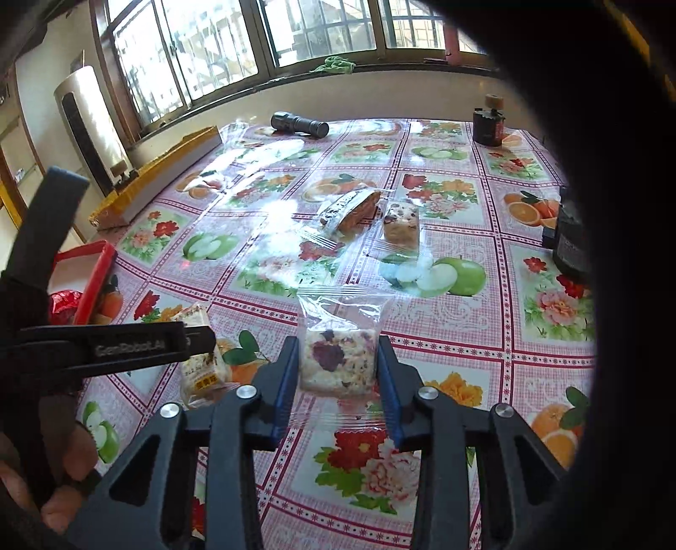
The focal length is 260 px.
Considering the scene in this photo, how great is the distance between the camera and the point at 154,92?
1.164 meters

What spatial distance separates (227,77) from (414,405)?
1.732 meters

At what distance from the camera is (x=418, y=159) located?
0.329 metres

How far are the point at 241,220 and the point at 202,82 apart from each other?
159.7cm

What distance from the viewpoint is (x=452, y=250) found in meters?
0.208

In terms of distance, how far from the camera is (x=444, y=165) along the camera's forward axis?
0.310 m

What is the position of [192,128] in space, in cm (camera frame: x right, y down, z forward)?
(-87.6, -92.4, 122.8)

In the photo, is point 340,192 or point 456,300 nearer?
point 456,300

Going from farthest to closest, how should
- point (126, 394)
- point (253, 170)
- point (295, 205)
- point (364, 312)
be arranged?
point (253, 170)
point (295, 205)
point (126, 394)
point (364, 312)

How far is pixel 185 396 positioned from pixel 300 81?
126.3 cm

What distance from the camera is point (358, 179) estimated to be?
316 mm

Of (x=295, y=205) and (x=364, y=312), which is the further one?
(x=295, y=205)

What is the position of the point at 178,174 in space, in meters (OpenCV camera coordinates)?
(-0.284, -0.189, 0.382)

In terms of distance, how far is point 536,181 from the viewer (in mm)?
256

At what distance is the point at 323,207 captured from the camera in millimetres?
284

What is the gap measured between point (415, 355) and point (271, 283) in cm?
13.2

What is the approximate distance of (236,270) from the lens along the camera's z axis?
238 mm
